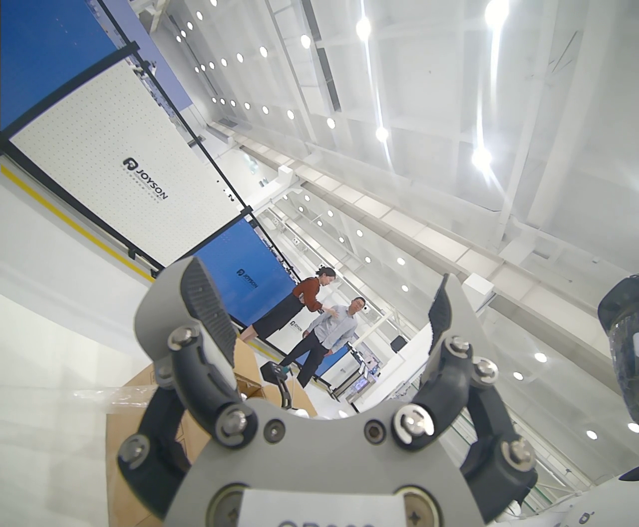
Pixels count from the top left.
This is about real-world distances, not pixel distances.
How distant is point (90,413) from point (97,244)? 209.0 cm
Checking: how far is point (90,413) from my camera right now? 37.2 cm
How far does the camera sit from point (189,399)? 6.1 cm
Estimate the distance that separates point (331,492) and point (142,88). 244.5 cm
